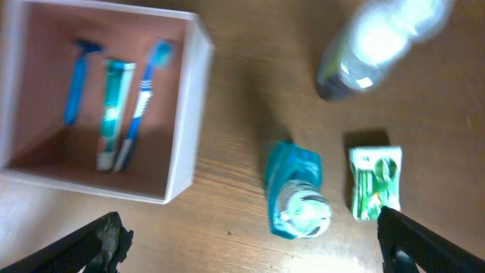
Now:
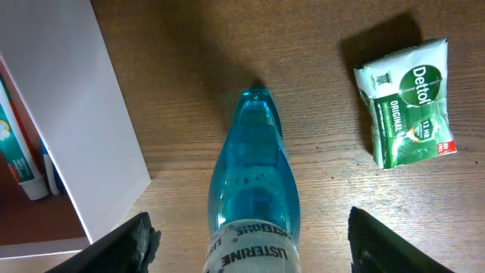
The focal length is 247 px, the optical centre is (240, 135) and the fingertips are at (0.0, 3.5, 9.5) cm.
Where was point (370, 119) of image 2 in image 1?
[353, 182]
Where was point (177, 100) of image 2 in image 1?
[235, 134]
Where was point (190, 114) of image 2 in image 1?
[239, 146]
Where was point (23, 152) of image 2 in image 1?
[116, 132]
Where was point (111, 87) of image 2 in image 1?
[198, 110]
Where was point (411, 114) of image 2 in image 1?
[378, 184]
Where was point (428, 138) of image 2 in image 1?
[386, 202]
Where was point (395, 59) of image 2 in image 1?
[373, 149]
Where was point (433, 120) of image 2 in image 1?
[390, 192]
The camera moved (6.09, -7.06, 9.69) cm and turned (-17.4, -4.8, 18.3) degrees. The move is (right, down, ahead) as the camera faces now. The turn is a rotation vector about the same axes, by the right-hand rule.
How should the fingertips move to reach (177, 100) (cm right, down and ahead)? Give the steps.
Same point in image 1: (235, 134)
Lens distortion: small
Without the rotation = (235, 134) rotated by (17.4, 4.8, -18.3) degrees = (243, 56)
Parallax in x = 243 - 177 = 66 px
Pixels from centre = 243 - 240 = 3 px
Depth = (focal length * move right - pixels from centre * move ahead) / parallax = (247 * 6.09 - 3 * 9.69) / 66 = (1504.23 - 29.07) / 66 = 1475.16 / 66 = 22.4 cm
Right of the camera = (x - centre x) * depth / focal length = (177 - 240) * 22.4 / 247 = -5.7 cm
Down from the camera = (y - centre y) * depth / focal length = (100 - 135) * 22.4 / 247 = -3.2 cm
From the fingertips = (right, down, depth) - fingertips = (-5.7, -3.2, 22.4) - (0.0, 3.5, 9.5) = (-5.7, -6.7, 12.9) cm
Would closing now pinch that exact spot? no
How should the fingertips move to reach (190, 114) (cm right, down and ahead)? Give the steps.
Same point in image 1: (239, 146)
Lens distortion: small
Without the rotation = (239, 146) rotated by (17.4, 4.8, -18.3) degrees = (251, 67)
Parallax in x = 251 - 190 = 61 px
Pixels from centre = 251 - 240 = 11 px
Depth = (focal length * move right - pixels from centre * move ahead) / parallax = (247 * 6.09 - 11 * 9.69) / 61 = (1504.23 - 106.59) / 61 = 1397.64 / 61 = 22.9 cm
Right of the camera = (x - centre x) * depth / focal length = (190 - 240) * 22.9 / 247 = -4.6 cm
Down from the camera = (y - centre y) * depth / focal length = (114 - 135) * 22.9 / 247 = -1.9 cm
From the fingertips = (right, down, depth) - fingertips = (-4.6, -1.9, 22.9) - (0.0, 3.5, 9.5) = (-4.6, -5.4, 13.4) cm
Would closing now pinch that exact spot? no
